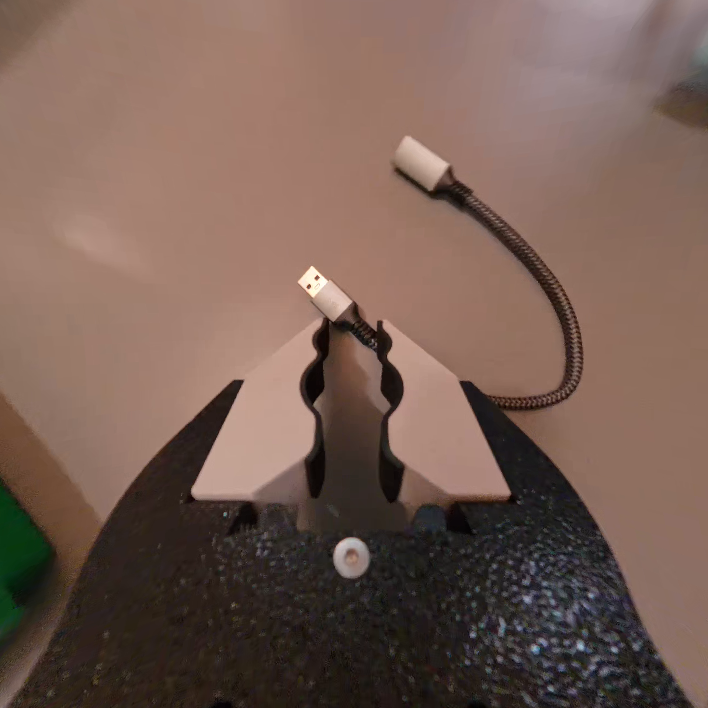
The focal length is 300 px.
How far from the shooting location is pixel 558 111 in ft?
0.56

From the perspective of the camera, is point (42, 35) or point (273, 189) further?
point (42, 35)

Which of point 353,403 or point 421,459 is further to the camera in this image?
point 353,403

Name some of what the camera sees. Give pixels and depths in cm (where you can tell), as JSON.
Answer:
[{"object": "braided USB cable", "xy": [564, 306]}, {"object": "USB-A plug", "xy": [323, 293], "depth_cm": 14.8}, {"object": "pale tabletop", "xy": [191, 172], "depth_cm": 17.7}]

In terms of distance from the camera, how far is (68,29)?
19.6 centimetres

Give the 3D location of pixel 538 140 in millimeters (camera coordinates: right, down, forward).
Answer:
(105, -122, 169)

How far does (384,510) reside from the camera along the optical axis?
0.14m

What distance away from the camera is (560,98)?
0.17 meters

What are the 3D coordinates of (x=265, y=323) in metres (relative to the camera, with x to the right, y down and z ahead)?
(-0.048, -0.017, 0.162)

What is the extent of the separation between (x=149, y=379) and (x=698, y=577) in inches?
10.94

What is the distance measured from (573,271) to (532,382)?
2.53 inches

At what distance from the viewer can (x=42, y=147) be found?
18.4 centimetres

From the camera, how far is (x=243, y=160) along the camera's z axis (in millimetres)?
176

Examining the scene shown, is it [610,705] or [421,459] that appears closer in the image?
[610,705]

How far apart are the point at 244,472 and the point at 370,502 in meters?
0.10

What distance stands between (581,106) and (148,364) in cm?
28.3

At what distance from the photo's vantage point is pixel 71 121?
0.609ft

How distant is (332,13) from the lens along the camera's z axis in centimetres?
18.8
